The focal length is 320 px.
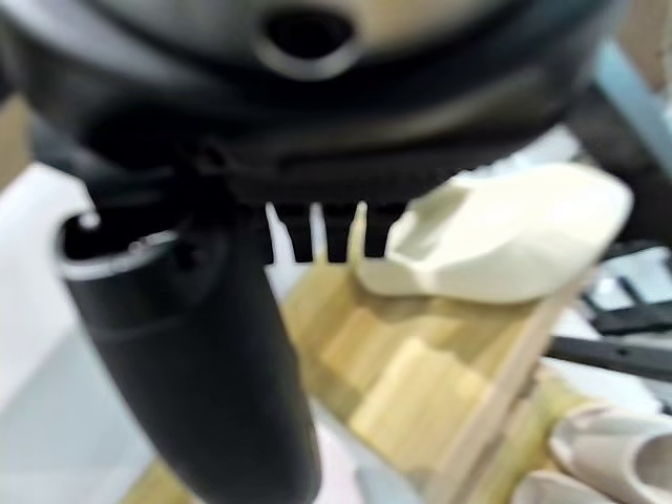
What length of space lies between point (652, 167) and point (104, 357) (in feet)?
0.726

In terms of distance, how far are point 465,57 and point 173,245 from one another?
5.0cm

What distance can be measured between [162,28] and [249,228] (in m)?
0.033

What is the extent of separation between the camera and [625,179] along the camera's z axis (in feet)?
0.530

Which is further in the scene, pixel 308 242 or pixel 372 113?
pixel 308 242

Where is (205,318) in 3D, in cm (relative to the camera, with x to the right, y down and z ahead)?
(-2.3, 1.0, 5.5)

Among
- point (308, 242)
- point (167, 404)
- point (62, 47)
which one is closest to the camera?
point (62, 47)

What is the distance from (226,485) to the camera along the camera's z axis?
73 mm

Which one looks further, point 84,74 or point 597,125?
point 597,125

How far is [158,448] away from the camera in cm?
6.8

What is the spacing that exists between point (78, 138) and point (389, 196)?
5.2 cm

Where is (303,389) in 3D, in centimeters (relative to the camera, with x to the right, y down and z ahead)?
(-0.8, 3.4, 8.5)

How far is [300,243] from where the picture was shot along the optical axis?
12.4 cm

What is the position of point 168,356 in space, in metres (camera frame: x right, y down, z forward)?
(-0.029, 0.016, 0.055)

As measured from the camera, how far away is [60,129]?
0.153 ft

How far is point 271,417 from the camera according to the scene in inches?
2.78

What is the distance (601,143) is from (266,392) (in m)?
0.188

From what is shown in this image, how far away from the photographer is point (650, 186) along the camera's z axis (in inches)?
6.13

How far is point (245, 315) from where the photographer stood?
61 mm

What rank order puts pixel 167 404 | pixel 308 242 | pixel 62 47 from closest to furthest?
pixel 62 47 → pixel 167 404 → pixel 308 242

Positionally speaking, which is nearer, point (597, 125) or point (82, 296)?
point (82, 296)

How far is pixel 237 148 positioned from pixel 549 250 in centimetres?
13.7

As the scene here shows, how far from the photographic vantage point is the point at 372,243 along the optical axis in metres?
0.128
